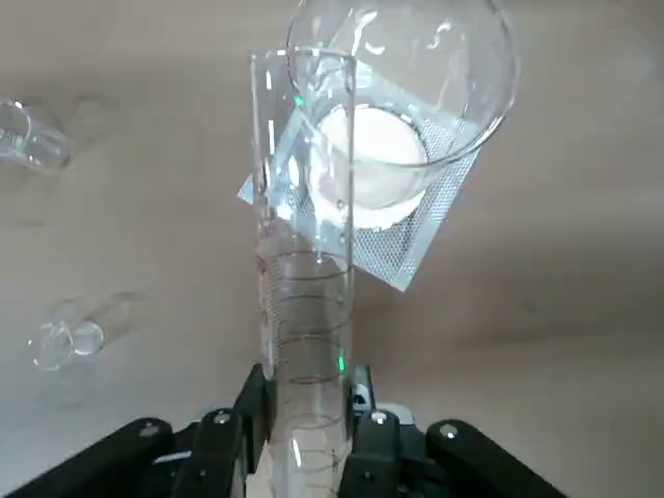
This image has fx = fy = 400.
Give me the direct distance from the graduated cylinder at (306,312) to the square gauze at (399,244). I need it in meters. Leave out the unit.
0.162
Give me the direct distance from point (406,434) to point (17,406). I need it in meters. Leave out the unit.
0.434
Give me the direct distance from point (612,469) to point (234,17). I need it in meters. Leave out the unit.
0.591
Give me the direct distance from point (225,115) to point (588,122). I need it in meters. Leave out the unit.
0.375
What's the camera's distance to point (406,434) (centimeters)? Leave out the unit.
10.8
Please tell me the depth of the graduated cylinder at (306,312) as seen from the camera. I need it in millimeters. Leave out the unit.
121
